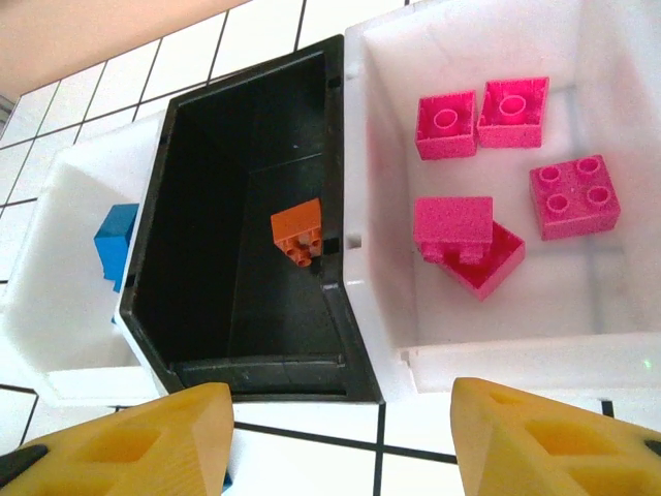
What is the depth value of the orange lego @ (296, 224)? Depth: 232 millimetres.
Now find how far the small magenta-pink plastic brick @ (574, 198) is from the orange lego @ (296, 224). Approximately 140 millimetres.
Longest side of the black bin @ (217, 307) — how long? About 181 millimetres, I think.
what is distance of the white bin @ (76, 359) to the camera Estimated at 291 millimetres.
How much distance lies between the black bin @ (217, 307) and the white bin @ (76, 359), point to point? I get 124 millimetres.
